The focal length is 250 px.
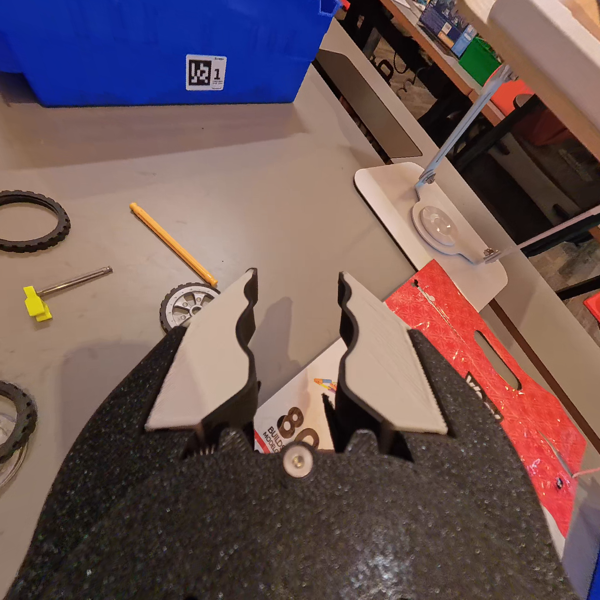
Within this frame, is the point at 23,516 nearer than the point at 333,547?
No

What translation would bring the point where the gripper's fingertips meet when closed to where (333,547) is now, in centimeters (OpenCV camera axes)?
(0.5, 5.5, -11.2)

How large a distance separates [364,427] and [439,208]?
37.6 centimetres

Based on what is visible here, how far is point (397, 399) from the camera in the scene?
2.68 inches

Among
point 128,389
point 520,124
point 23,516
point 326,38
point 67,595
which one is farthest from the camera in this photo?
point 520,124

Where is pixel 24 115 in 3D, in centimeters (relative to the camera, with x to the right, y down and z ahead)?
(-20.9, -14.0, 19.1)

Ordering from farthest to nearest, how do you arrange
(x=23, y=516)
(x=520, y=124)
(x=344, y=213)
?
(x=520, y=124)
(x=344, y=213)
(x=23, y=516)

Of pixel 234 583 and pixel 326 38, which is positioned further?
pixel 326 38

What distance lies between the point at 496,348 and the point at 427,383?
0.921 feet

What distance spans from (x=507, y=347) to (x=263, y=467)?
0.352 m

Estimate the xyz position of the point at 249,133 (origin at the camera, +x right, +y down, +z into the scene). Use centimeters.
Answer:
(-5.6, -18.5, 28.0)

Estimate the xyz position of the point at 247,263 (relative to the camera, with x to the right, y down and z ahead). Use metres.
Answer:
(-0.044, -0.031, 0.212)

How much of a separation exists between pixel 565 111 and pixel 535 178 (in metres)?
1.111

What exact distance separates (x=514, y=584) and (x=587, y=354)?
1.625 ft

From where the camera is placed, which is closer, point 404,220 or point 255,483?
point 255,483

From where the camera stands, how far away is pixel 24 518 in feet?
0.372

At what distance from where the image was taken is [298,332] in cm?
20.4

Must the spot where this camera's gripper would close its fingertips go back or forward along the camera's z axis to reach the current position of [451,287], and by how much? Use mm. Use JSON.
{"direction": "forward", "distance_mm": 140}

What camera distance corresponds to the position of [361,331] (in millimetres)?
92

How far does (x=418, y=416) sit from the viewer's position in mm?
64

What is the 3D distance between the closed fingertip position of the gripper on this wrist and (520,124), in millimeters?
1309

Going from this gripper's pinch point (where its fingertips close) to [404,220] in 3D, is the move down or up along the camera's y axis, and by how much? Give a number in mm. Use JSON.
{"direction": "up", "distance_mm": 86}

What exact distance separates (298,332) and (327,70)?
0.464 metres

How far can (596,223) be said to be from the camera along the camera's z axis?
0.951 m

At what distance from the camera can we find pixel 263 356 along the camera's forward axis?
18.5cm

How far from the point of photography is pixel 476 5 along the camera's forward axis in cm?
20.8

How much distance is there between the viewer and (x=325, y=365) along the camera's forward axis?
7.78 inches
